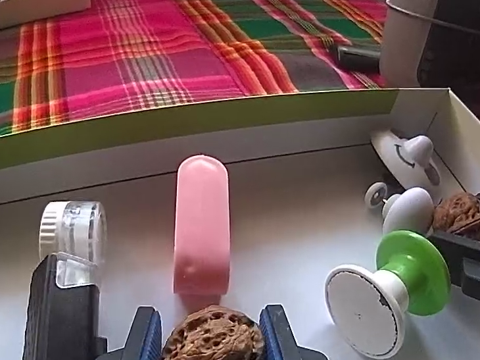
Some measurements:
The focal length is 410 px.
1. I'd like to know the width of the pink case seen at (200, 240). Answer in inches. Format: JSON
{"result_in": 0.7}
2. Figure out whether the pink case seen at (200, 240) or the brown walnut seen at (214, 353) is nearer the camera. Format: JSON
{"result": "brown walnut"}
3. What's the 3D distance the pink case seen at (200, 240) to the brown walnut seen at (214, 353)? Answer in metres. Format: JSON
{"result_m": 0.039}
